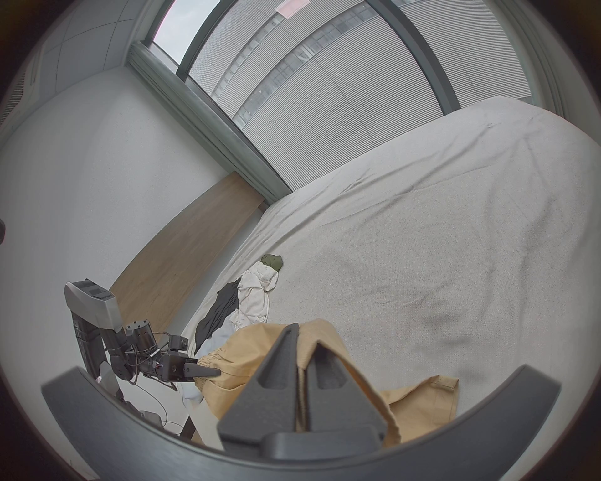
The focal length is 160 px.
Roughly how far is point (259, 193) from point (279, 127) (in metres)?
0.609

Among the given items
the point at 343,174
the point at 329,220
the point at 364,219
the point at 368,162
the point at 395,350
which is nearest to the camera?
the point at 395,350

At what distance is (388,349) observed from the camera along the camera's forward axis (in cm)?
18.9

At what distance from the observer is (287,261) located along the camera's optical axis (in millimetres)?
569

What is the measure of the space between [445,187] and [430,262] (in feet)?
0.740

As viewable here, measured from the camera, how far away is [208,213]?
3.569 ft

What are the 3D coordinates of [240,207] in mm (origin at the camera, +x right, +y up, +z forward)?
(-495, 275, 1289)

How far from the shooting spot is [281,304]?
1.407 feet

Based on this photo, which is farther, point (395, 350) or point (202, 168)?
point (202, 168)

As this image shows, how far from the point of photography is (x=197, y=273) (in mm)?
918

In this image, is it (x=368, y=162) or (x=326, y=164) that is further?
(x=326, y=164)

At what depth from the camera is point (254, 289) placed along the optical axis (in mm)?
502

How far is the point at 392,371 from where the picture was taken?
163 mm

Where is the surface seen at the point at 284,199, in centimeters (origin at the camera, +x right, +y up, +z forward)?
(-12.5, 33.6, 130.9)

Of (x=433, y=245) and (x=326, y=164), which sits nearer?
(x=433, y=245)

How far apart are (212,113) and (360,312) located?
5.201 ft

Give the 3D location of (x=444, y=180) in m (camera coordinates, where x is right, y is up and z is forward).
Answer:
(0.373, 0.155, 0.317)

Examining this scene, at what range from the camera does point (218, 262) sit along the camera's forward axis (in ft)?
3.591

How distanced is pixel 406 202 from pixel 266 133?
1257mm

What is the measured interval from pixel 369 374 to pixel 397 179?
529 mm

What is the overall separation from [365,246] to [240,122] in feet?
4.844

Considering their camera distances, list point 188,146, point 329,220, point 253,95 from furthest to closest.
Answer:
point 188,146 → point 253,95 → point 329,220

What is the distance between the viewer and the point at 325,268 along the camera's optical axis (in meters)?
0.413
